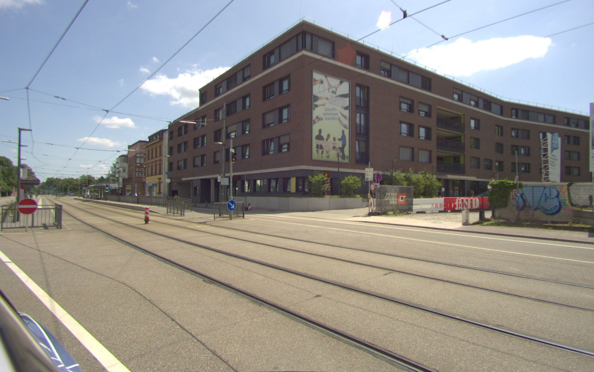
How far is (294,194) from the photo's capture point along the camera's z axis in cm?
2928

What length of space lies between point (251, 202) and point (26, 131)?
2041 cm

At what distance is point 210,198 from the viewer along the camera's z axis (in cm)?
4450

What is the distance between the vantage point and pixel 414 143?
3830 cm

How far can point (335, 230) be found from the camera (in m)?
12.3

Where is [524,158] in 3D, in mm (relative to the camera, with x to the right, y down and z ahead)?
(40806, -4435, 54217)

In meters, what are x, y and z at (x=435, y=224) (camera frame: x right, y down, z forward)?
(7.11, 1.92, 15.38)

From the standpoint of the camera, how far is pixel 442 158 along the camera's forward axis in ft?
156

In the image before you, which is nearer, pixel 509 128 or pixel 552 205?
pixel 552 205

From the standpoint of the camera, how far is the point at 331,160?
101 feet

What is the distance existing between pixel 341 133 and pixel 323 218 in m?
13.7

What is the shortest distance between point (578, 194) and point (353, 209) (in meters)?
15.7

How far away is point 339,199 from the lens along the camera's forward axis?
28.4m

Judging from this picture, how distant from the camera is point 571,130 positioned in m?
59.4

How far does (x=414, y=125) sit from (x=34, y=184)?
43999mm

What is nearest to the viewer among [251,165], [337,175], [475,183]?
[337,175]

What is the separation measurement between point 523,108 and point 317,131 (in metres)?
46.6

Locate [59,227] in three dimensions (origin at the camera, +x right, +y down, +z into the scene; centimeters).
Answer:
(-966, 171, 1282)

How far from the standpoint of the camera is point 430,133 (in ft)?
133

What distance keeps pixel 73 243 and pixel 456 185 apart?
152ft

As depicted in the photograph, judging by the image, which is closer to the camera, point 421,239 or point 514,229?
point 421,239

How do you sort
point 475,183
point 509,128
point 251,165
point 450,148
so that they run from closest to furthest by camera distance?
point 251,165 < point 450,148 < point 475,183 < point 509,128
